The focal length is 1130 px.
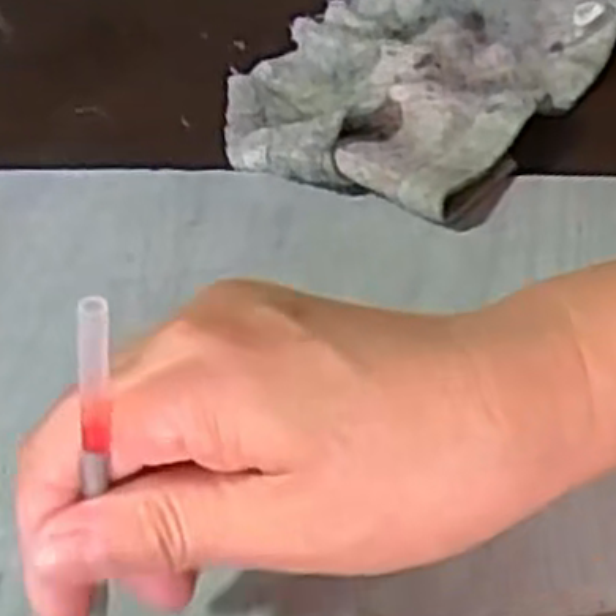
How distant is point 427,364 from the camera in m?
0.243

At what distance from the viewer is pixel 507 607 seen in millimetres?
303

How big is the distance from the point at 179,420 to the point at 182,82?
32.1 centimetres

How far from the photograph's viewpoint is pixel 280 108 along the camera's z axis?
0.501m

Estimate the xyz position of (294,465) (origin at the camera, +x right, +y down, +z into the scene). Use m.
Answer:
(-0.003, 0.033, 0.236)

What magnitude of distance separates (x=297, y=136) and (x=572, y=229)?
114 mm

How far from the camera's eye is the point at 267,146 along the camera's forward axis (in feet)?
1.515

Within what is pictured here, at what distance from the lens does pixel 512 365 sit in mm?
245

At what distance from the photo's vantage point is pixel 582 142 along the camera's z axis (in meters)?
0.456

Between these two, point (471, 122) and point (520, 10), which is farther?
point (520, 10)

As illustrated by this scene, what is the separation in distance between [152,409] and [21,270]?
0.219 metres

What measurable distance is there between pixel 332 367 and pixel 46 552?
0.251 feet

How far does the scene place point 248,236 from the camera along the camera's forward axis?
43.6 centimetres

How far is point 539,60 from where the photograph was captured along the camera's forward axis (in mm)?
504

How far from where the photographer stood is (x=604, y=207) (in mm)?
427

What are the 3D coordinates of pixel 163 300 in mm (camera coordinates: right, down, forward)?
(-52, -3, 416)

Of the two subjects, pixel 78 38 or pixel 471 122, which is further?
pixel 78 38

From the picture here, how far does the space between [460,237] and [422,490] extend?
7.82 inches

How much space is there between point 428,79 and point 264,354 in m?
0.263

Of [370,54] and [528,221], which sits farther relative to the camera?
[370,54]

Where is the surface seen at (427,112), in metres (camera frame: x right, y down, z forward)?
(0.049, -0.080, 0.460)

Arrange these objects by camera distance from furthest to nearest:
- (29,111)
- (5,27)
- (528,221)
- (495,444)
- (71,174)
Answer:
(5,27), (29,111), (71,174), (528,221), (495,444)

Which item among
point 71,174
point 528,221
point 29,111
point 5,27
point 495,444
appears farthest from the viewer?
point 5,27
